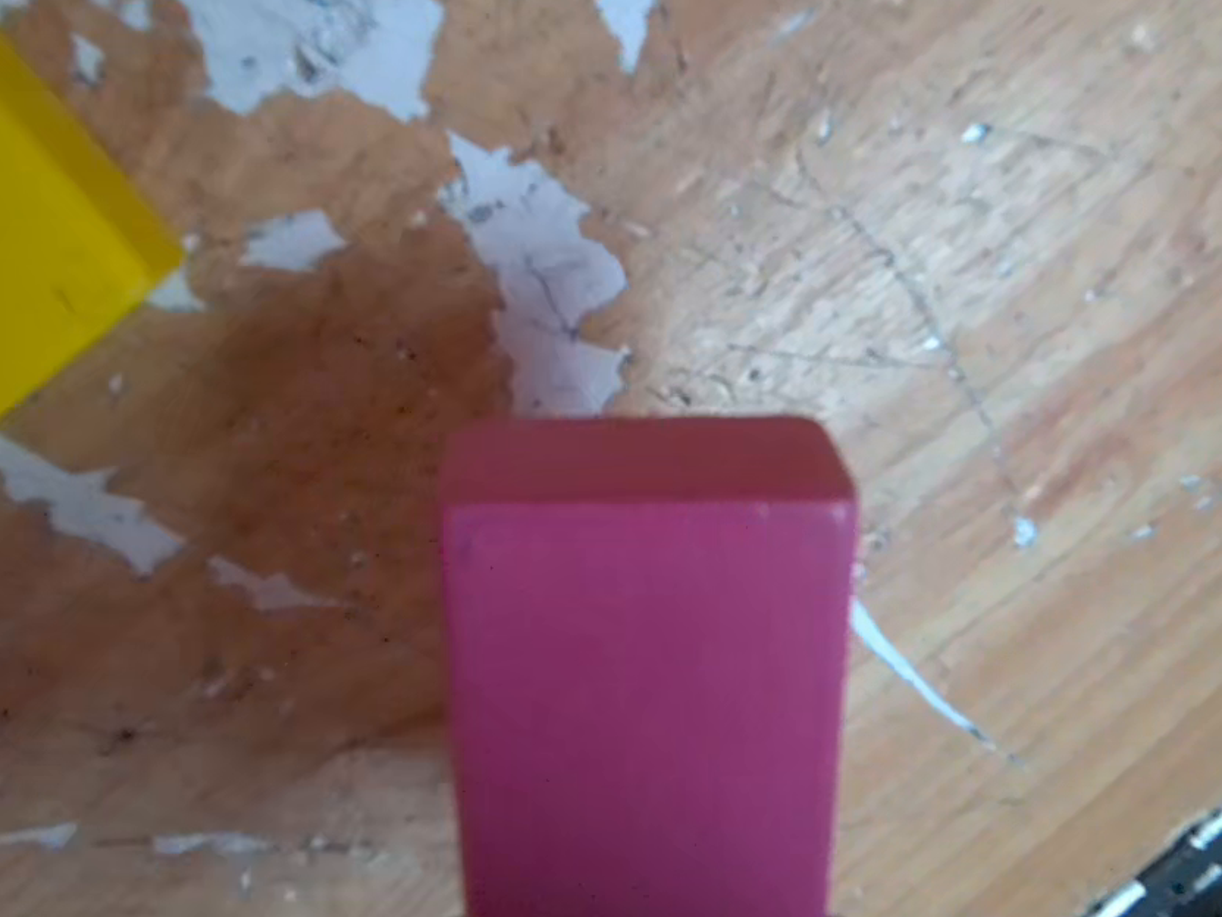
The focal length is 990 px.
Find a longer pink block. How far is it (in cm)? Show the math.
Position in the image: (641, 542)
Edge pixels: (456, 794), (834, 787)
Span in pixels = √((834 - 456)² + (794 - 787)²) = 378 px
Actual span ≈ 2.8 cm
Depth = focal length · actual span / span in pixels = 990 · 2.8 / 378 = 7.3 cm
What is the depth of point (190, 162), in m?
0.089
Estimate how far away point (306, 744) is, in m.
0.108
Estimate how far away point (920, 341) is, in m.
0.109
